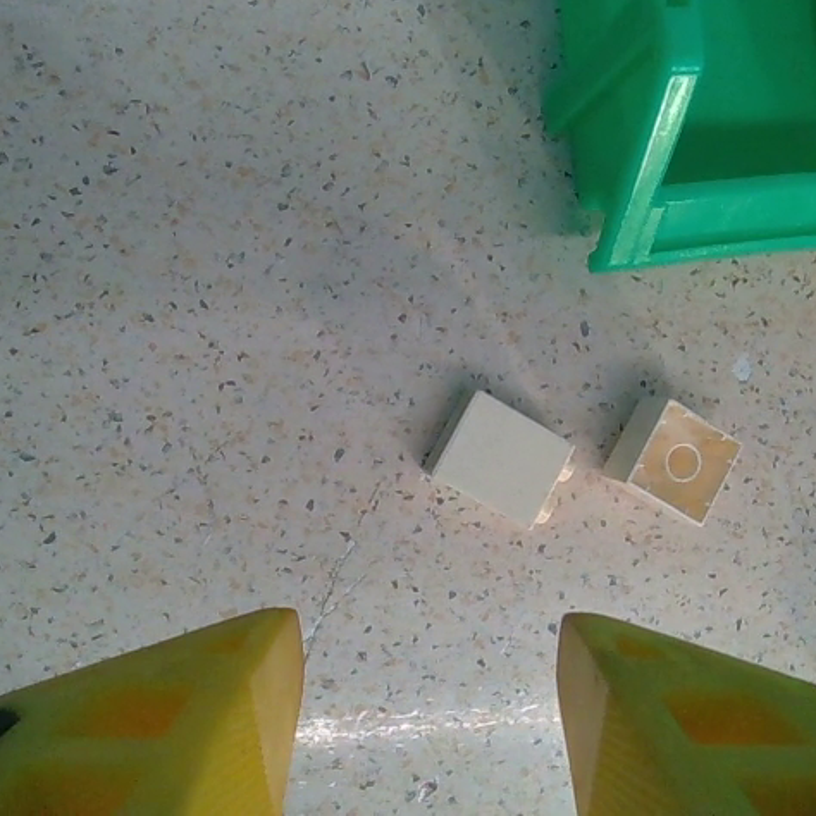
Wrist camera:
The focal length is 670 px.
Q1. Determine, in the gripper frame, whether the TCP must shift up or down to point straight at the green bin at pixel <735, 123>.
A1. Move up.

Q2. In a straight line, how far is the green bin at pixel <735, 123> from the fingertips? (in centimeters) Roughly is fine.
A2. That's about 23 cm.

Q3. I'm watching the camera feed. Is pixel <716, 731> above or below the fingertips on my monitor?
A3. In the picture, pixel <716, 731> is below the fingertips.

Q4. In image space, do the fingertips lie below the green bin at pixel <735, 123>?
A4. Yes.

